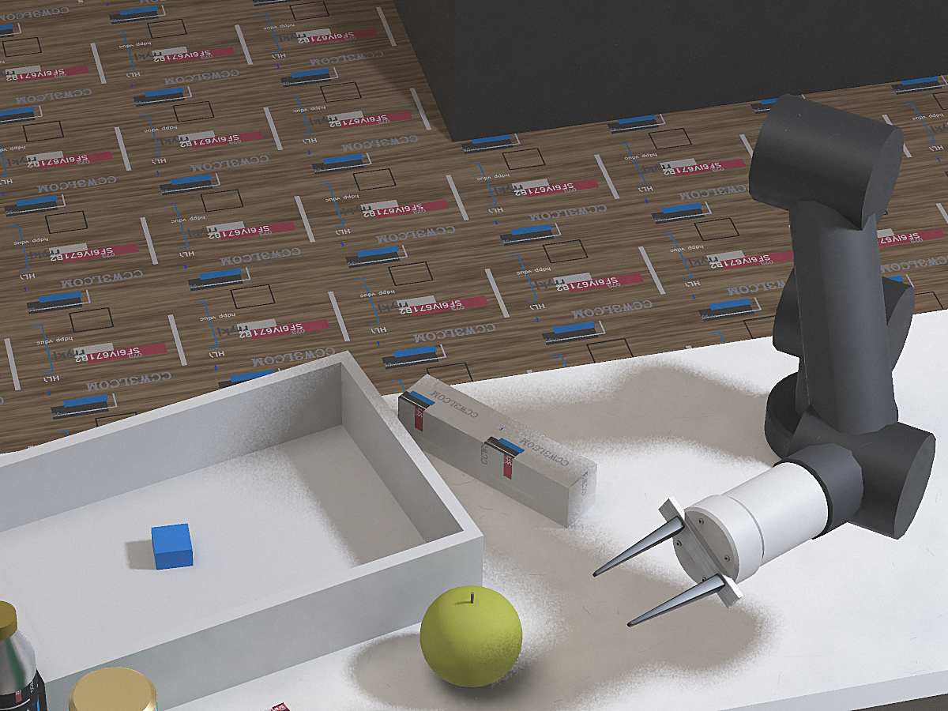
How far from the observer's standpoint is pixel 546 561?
102.54 inches

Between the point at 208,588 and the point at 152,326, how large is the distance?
1741mm

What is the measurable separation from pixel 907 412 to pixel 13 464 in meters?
0.792

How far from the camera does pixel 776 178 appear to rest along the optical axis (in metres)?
2.411

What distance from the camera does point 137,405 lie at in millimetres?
4151

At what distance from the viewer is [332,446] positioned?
270.5 centimetres

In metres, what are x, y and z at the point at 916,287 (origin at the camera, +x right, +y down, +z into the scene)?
(0.625, -0.096, 4.377)

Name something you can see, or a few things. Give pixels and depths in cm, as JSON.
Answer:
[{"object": "box", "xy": [498, 450], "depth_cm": 264.0}]

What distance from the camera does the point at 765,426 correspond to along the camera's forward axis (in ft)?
8.946

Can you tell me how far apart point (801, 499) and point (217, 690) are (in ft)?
1.632

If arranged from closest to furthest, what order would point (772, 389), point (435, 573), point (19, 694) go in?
point (19, 694), point (435, 573), point (772, 389)

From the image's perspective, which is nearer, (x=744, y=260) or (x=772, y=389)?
(x=772, y=389)

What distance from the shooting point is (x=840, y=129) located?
239.8 cm

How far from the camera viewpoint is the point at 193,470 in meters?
2.677

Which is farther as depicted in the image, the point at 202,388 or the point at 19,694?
the point at 202,388

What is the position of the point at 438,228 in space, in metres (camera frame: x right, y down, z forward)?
(-0.051, -0.183, 4.460)

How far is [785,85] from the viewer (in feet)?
15.452

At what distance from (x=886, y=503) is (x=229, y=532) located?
1.885 ft
